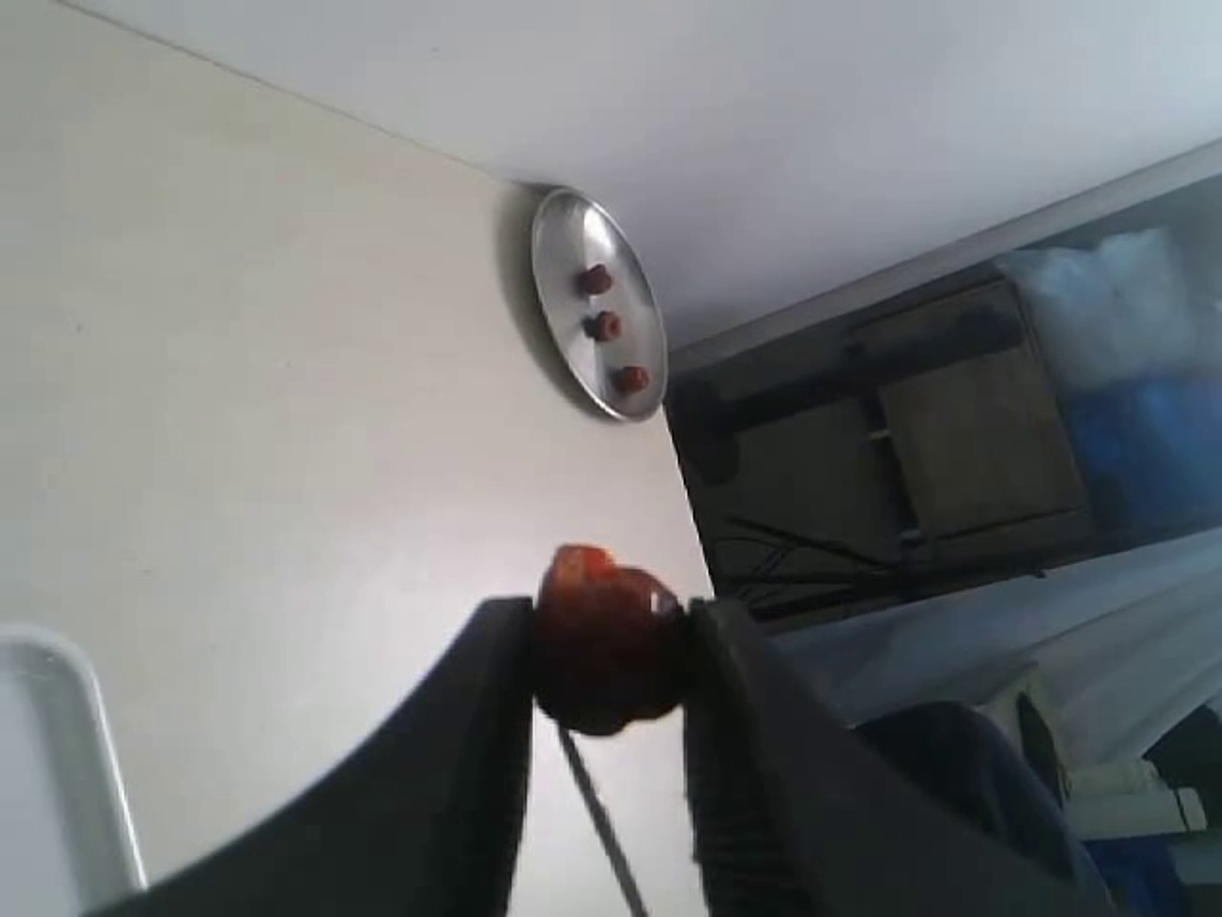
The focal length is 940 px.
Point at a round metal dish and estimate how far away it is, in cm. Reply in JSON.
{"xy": [564, 270], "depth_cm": 78.6}
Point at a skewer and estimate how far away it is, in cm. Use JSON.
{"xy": [596, 812], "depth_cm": 60.3}
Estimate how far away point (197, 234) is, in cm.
47.6
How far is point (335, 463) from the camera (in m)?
0.504
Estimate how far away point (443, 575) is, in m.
0.548
